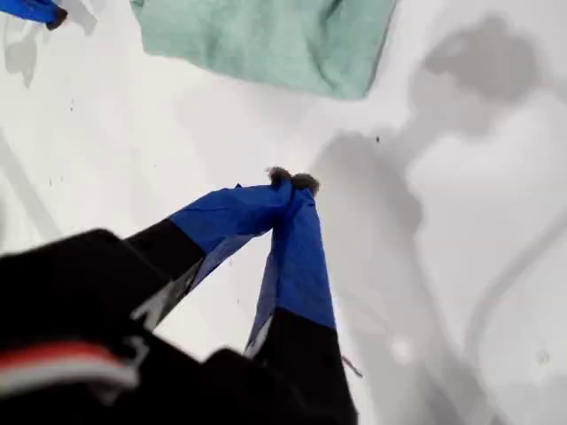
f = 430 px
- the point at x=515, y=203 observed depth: 22.4 centimetres
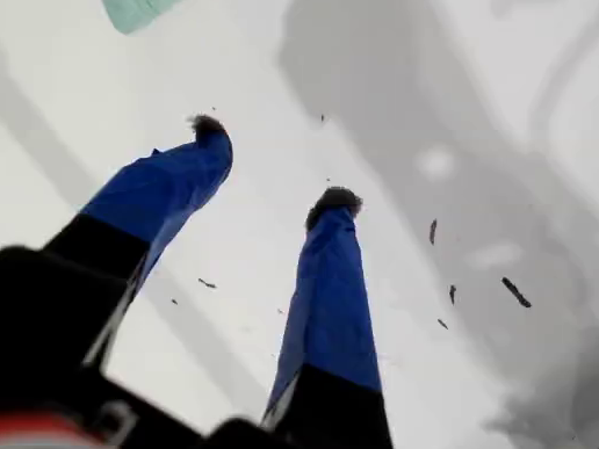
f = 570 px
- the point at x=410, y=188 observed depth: 22.6 centimetres
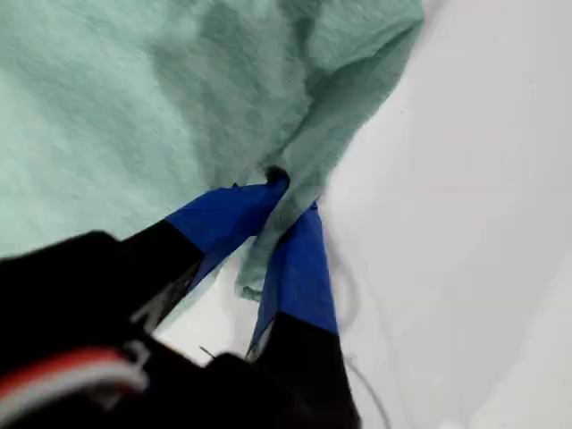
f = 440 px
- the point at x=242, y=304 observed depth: 29.2 centimetres
